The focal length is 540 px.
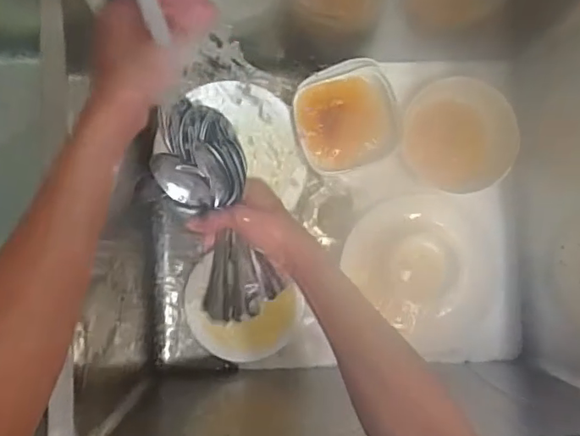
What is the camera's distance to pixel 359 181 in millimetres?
910

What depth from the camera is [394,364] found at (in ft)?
1.455

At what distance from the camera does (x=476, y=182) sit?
34.66 inches

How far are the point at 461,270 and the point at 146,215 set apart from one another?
1.750 ft

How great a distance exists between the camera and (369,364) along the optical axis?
45.8 cm

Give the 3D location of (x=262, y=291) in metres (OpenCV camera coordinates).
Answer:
(-0.028, 0.078, 0.572)

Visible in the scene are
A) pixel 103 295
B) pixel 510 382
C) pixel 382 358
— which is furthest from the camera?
pixel 103 295

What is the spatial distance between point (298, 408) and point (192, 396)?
180 mm

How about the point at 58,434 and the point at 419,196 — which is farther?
the point at 419,196

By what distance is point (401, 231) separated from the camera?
904 mm

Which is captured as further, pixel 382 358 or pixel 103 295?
pixel 103 295

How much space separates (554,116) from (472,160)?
13.8cm

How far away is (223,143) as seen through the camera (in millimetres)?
540

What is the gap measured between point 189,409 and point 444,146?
1.998 feet

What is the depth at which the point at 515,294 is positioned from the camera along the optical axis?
87.8 centimetres

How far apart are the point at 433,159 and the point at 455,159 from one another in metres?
0.035

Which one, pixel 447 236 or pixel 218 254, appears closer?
pixel 218 254

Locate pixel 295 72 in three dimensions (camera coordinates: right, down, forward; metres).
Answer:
(0.011, -0.252, 0.942)

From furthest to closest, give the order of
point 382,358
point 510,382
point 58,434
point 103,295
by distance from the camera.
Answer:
point 103,295, point 510,382, point 58,434, point 382,358

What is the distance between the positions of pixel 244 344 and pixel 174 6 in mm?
585

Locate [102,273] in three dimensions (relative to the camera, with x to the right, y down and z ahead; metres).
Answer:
(-0.301, 0.091, 0.886)

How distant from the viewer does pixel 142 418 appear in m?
0.891

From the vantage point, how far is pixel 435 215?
0.896 meters
